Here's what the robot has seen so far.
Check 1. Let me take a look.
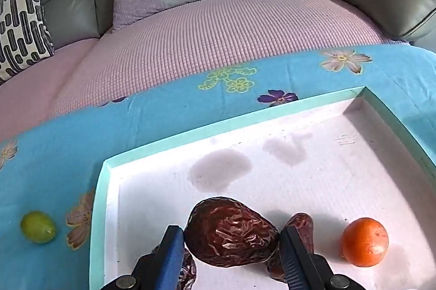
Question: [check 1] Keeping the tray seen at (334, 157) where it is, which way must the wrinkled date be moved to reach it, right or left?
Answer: right

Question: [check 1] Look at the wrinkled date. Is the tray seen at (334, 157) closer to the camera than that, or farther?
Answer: farther

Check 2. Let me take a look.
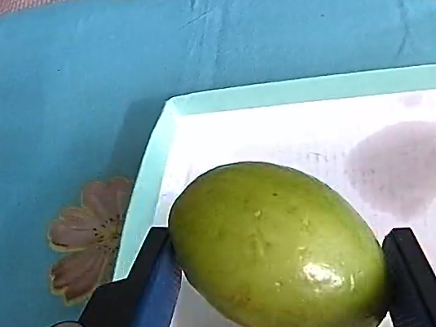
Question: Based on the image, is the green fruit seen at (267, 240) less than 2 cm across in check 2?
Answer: no

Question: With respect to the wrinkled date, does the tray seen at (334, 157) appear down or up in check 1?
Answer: up

